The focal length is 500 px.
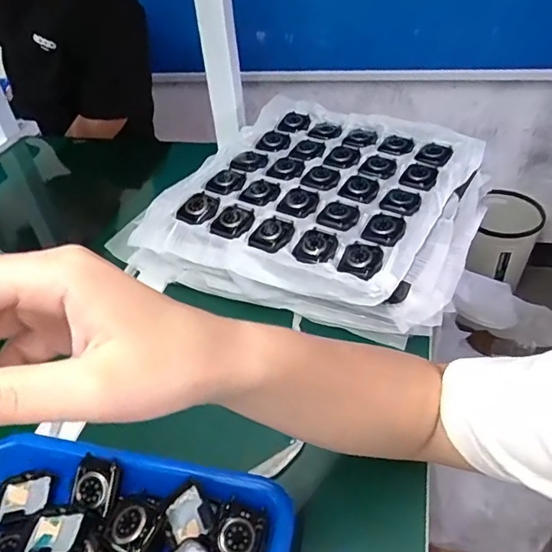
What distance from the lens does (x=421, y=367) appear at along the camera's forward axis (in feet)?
1.13

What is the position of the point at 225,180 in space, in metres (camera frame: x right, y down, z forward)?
(-0.058, -0.108, 0.565)

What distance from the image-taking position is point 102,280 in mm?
187

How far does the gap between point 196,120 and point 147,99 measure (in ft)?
0.82

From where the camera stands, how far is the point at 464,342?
0.95m

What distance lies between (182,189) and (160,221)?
58 millimetres

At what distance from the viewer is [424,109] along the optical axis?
1049 mm

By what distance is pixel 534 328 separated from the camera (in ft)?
2.92

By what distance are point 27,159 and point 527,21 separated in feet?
3.02

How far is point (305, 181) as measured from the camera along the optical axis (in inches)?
21.62

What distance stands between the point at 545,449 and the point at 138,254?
0.43 metres

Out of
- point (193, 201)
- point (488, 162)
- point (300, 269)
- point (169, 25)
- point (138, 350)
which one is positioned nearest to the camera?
point (138, 350)

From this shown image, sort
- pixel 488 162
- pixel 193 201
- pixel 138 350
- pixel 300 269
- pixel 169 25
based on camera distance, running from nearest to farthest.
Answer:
pixel 138 350
pixel 300 269
pixel 193 201
pixel 169 25
pixel 488 162

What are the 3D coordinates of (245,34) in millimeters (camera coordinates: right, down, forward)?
(-66, -517, 1066)

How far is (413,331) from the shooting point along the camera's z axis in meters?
0.46

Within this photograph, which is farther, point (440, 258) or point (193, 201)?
point (193, 201)

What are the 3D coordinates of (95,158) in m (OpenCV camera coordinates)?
(-0.440, -0.286, 1.215)

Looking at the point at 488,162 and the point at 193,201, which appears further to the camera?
the point at 488,162

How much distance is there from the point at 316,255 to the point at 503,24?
2.387 ft

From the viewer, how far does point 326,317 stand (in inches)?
19.53

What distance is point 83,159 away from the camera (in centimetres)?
120.2

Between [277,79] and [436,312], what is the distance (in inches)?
32.12

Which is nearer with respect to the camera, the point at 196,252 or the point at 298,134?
the point at 196,252
